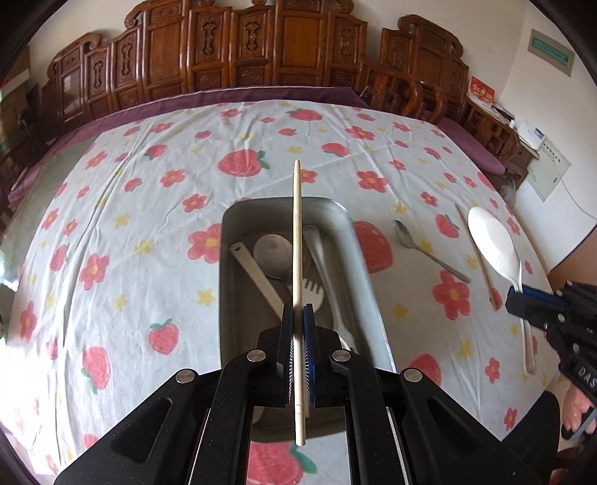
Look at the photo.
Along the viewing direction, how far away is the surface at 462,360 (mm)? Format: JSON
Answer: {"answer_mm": 195}
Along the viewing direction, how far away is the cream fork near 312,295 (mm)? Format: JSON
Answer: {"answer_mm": 204}
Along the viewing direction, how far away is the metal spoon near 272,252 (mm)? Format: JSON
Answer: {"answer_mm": 230}
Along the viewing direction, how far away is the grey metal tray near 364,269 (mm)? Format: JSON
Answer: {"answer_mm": 188}
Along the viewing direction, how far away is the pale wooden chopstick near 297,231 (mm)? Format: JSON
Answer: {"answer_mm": 142}
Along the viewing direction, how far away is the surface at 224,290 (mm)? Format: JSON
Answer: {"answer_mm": 183}
